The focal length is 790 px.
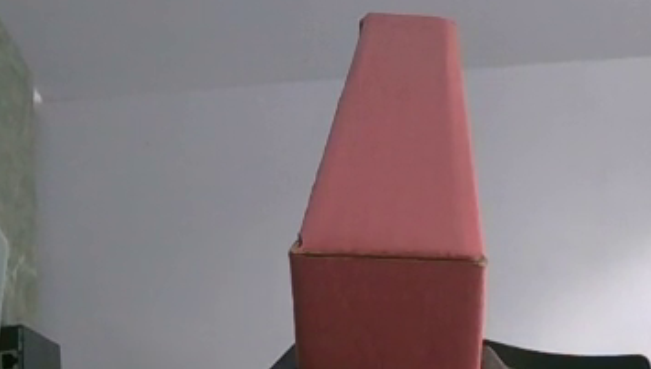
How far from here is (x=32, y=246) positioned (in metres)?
0.797

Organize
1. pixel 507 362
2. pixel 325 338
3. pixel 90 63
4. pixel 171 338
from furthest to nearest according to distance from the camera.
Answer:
pixel 90 63, pixel 171 338, pixel 507 362, pixel 325 338

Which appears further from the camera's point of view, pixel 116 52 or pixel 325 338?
pixel 116 52

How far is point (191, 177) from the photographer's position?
0.908 m

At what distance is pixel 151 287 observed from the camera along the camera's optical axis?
85.6cm

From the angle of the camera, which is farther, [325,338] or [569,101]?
[569,101]

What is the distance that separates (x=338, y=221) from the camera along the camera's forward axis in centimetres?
10.8

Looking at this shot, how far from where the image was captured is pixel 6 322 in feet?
2.300

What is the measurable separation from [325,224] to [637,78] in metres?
0.969

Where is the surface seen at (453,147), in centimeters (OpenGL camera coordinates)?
(2.1, 0.6, -12.7)

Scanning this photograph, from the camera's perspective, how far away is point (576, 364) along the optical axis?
0.281 metres

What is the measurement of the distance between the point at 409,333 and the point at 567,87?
36.43 inches

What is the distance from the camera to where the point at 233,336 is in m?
0.836

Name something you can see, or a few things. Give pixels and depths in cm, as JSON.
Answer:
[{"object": "box", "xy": [387, 276], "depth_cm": 10.1}]

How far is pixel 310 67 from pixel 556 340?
418 millimetres

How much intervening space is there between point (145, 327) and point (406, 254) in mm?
776

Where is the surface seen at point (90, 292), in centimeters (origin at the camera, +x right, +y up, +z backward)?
(-24.0, -11.4, -85.3)

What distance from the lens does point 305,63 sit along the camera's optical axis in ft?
3.037
